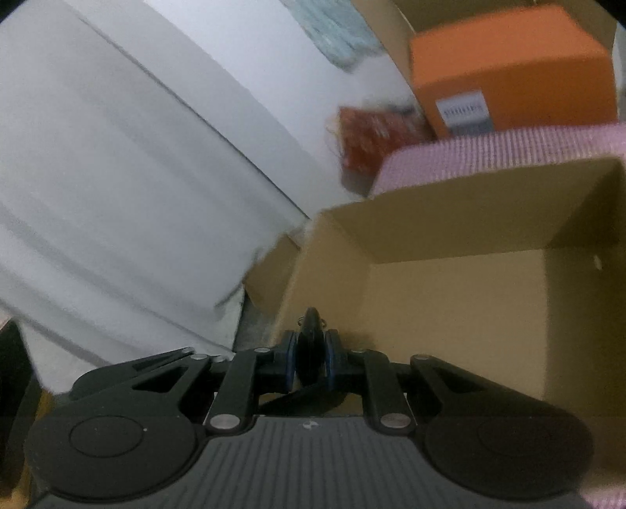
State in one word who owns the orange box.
Unknown
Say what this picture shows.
A dark gripper reaches toward an empty open cardboard box, with an orange box, a checked cloth and white fabric around it.
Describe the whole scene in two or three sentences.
A black and grey gripper is at the bottom of the view, in front of an open, empty brown cardboard box on the right. Behind the box are a pink-and-white checked cloth, an orange box with a pale label and a reddish item that looks like a packet. White fabric fills much of the left side, and a bluish, crumpled item lies on a white surface near the top.
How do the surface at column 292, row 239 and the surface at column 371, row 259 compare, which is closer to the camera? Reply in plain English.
Of the two, the surface at column 292, row 239 and the surface at column 371, row 259, the one nearest the camera is the surface at column 371, row 259.
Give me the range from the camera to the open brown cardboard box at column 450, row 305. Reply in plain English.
The depth at the open brown cardboard box at column 450, row 305 is 271 millimetres.
